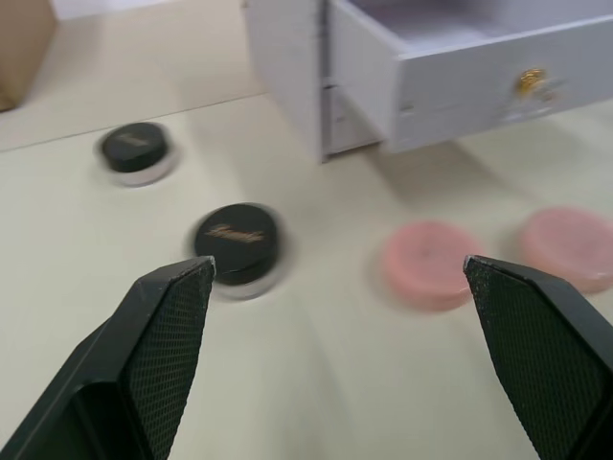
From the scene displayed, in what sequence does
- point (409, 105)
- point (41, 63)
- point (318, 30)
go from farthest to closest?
point (41, 63) > point (318, 30) > point (409, 105)

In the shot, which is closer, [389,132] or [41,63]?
[389,132]

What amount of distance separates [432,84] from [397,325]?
117mm

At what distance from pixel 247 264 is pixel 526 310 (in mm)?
142

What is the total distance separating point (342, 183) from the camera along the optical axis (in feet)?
0.903

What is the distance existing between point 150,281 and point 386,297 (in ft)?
0.499

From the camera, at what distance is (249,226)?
0.700 ft

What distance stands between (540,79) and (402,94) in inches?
2.98

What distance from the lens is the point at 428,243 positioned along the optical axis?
21.7 cm

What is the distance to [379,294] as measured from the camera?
0.206m

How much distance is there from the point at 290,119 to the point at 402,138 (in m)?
0.161

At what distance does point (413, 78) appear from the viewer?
0.162m

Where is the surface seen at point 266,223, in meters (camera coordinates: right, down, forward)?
(-0.022, -0.002, 0.215)

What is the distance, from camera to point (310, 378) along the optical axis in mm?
179

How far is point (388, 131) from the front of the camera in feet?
0.596

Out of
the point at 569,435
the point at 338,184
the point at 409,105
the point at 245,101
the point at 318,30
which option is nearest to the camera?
the point at 569,435

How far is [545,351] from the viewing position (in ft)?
0.224

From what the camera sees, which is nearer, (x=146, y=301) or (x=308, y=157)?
(x=146, y=301)

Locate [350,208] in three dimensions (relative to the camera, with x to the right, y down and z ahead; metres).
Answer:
(0.030, -0.013, 0.257)

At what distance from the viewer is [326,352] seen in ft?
0.614

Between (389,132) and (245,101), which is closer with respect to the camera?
(389,132)

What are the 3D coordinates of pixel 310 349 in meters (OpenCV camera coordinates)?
(0.003, 0.061, 0.189)

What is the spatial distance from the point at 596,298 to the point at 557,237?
3.9cm
